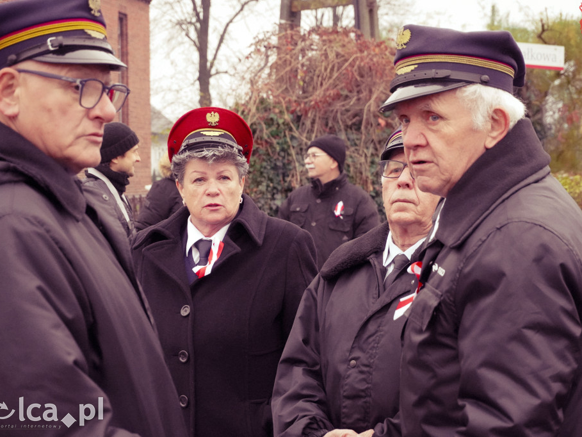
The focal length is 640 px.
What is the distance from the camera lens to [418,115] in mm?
2066

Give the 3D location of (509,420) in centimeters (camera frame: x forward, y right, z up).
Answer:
(160, 54, -50)

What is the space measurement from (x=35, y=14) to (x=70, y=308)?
32.0 inches

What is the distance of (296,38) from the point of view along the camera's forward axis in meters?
9.68

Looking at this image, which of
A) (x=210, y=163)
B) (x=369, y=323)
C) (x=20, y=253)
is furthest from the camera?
(x=210, y=163)

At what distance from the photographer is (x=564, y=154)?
2147 cm

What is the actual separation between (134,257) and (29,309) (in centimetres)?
190

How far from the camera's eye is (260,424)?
300 centimetres

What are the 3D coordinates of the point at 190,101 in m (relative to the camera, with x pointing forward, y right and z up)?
(22.91, -3.57, 4.15)

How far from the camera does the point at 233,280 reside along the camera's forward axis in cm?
317

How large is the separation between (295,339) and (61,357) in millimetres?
1461

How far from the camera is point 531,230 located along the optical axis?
1.69 m

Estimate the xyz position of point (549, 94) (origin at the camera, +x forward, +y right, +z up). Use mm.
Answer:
(22033, 8880, 4253)

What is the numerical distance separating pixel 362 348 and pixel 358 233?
4107 mm

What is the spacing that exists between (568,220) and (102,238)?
1.36 metres

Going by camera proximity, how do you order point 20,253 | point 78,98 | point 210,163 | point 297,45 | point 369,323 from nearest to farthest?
point 20,253 < point 78,98 < point 369,323 < point 210,163 < point 297,45

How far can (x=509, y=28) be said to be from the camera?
2572 cm

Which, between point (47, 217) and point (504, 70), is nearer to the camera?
point (47, 217)

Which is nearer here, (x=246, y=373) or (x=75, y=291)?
(x=75, y=291)

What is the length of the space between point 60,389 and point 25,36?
94 cm

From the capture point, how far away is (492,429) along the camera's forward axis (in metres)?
1.62

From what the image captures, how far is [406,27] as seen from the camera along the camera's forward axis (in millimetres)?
2152
